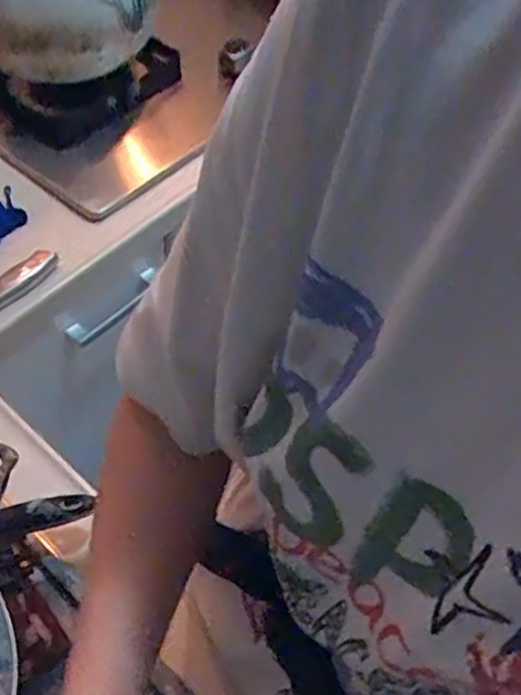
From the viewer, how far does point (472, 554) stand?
0.23 meters

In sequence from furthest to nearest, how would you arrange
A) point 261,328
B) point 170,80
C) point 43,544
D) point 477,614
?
point 170,80, point 43,544, point 261,328, point 477,614

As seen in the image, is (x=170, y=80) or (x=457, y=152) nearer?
(x=457, y=152)

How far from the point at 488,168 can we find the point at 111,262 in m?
0.67

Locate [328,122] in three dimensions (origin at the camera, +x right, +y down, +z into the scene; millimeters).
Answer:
(21, -73, 241)

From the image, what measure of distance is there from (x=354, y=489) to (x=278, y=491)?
38 millimetres

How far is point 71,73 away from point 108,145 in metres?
0.11

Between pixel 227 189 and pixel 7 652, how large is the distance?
351 mm

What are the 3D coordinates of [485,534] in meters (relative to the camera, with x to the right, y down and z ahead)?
(0.071, 0.060, 0.229)

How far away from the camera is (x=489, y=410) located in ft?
0.71

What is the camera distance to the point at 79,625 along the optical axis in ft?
1.84

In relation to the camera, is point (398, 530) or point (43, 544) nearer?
point (398, 530)

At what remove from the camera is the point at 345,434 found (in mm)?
260

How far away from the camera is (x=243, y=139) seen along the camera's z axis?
0.937 ft

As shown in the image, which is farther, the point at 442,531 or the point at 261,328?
the point at 261,328

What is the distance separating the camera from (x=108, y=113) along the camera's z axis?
2.957 feet

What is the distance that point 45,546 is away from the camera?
0.60 meters

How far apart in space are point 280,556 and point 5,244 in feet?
2.02

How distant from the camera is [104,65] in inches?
34.20

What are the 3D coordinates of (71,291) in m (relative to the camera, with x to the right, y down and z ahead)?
(-0.221, -0.065, 0.797)

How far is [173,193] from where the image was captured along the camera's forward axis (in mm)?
849

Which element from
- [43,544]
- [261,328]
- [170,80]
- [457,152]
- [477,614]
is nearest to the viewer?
[457,152]

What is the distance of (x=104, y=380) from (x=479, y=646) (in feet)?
2.58
